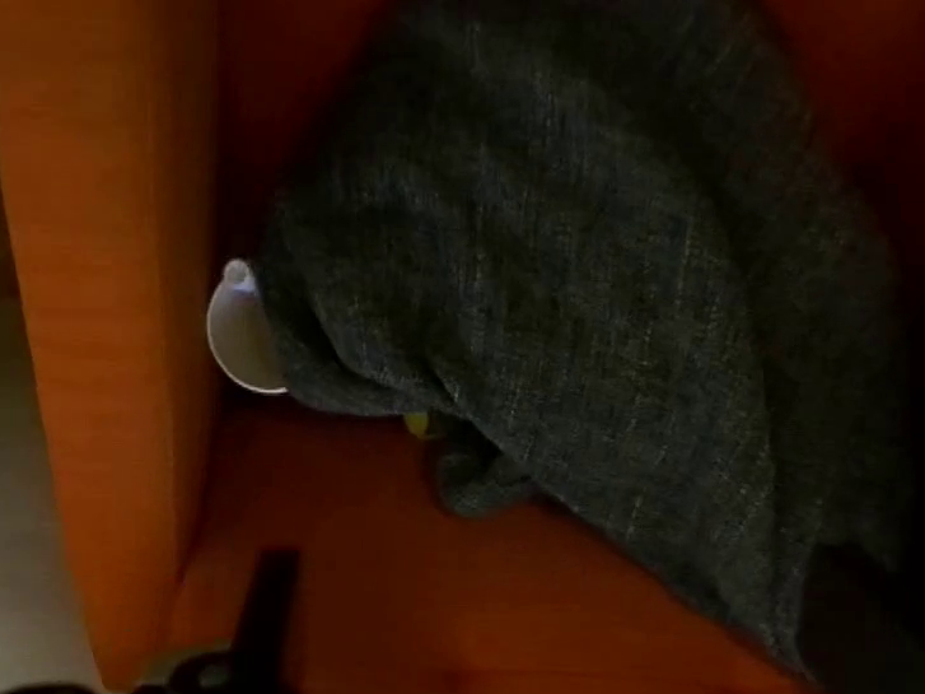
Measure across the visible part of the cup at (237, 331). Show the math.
Real size ≈ 8.1 cm
Endpoints: (222, 274), (255, 393)
Size in the image = √((255 - 222)² + (393 - 274)²) = 123 px
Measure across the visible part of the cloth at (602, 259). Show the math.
Real size ≈ 38.8 cm
Endpoints: (323, 129), (901, 400)
Size in the image = √((901 - 323)² + (400 - 129)²) = 638 px
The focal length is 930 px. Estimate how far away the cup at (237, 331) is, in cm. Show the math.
Distance = focal length · real size / size in the image = 930 · 8.1 / 123 = 61.2 cm
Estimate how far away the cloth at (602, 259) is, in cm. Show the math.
Distance = focal length · real size / size in the image = 930 · 38.8 / 638 = 56.6 cm
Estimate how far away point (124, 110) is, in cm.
43.3
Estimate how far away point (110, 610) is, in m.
0.673
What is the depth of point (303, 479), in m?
0.682
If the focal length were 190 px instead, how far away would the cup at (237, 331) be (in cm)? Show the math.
Distance = focal length · real size / size in the image = 190 · 8.1 / 123 = 12.5 cm
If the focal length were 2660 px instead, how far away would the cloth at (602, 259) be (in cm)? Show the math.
Distance = focal length · real size / size in the image = 2660 · 38.8 / 638 = 161.8 cm
